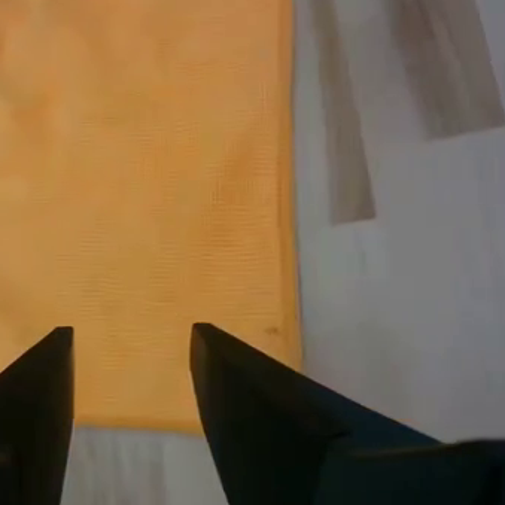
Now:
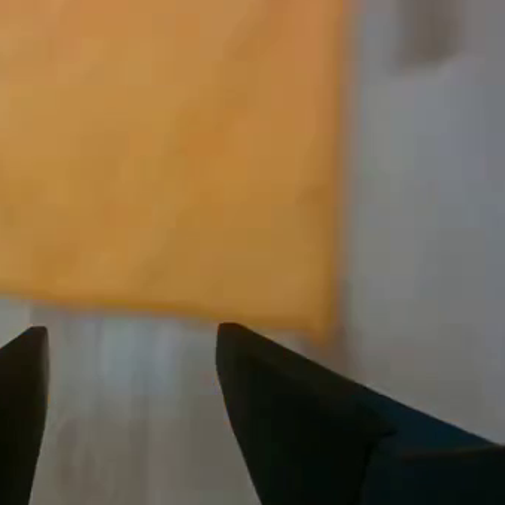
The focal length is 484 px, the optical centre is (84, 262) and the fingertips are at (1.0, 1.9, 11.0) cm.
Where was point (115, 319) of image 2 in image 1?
[127, 432]
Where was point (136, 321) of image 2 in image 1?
[144, 433]
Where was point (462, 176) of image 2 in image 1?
[394, 310]
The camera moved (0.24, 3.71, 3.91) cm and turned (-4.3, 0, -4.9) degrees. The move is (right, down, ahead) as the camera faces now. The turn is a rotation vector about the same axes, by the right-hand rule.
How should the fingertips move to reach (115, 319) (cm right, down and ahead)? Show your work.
In image 1: (127, 432)
Lens distortion: small
Corrected for the turn = (127, 432) rotated by (4.3, 0, 4.9) degrees = (113, 395)
Disparity in y = 395 - 319 = 76 px
Pixels from centre = 395 - 262 = 133 px
Depth = (focal length * move down - pixels from centre * move ahead) / disparity = (484 * 3.71 - 133 * 3.91) / 76 = (1795.64 - 520.03) / 76 = 1275.61 / 76 = 16.8 cm
Right of the camera = (x - centre x) * depth / focal length = (115 - 84) * 16.8 / 484 = 1.1 cm
Down from the camera = (y - centre y) * depth / focal length = (319 - 262) * 16.8 / 484 = 2.0 cm
From the fingertips = (right, down, depth) - fingertips = (1.1, 2.0, 16.8) - (1.0, 1.9, 11.0) = (0.1, 0.1, 5.8) cm
Would closing now pinch that exact spot? no
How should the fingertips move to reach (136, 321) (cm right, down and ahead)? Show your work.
In image 1: (144, 433)
Lens distortion: small
Corrected for the turn = (144, 433) rotated by (4.3, 0, 4.9) degrees = (130, 398)
Disparity in y = 398 - 321 = 77 px
Pixels from centre = 398 - 262 = 136 px
Depth = (focal length * move down - pixels from centre * move ahead) / disparity = (484 * 3.71 - 136 * 3.91) / 77 = (1795.64 - 531.76) / 77 = 1263.88 / 77 = 16.4 cm
Right of the camera = (x - centre x) * depth / focal length = (136 - 84) * 16.4 / 484 = 1.8 cm
Down from the camera = (y - centre y) * depth / focal length = (321 - 262) * 16.4 / 484 = 2.0 cm
From the fingertips = (right, down, depth) - fingertips = (1.8, 2.0, 16.4) - (1.0, 1.9, 11.0) = (0.8, 0.1, 5.4) cm
Would closing now pinch that exact spot? no
